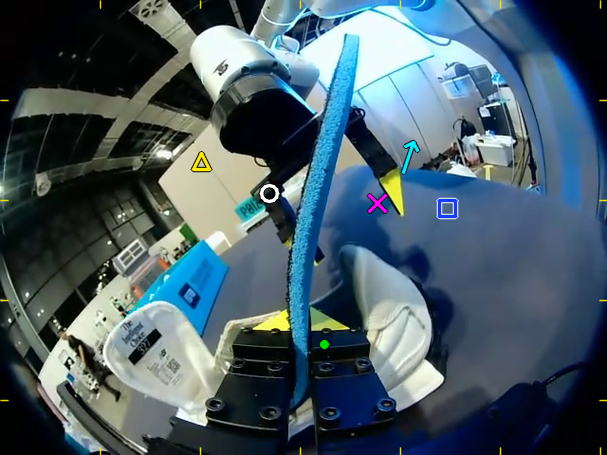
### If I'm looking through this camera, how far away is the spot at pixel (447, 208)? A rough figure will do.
Approximately 253 mm.

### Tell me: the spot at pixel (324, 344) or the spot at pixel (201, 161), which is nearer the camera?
The nearer one is the spot at pixel (324, 344).

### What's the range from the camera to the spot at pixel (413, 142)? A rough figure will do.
Maybe 1913 mm.

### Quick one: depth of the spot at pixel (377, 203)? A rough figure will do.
I'd estimate 414 mm.

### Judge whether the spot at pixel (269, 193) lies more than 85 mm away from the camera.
yes

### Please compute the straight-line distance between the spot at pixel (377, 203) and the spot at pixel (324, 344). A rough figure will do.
Around 390 mm, point to point.

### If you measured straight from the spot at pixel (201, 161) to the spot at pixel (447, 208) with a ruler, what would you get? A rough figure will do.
My estimate is 2529 mm.

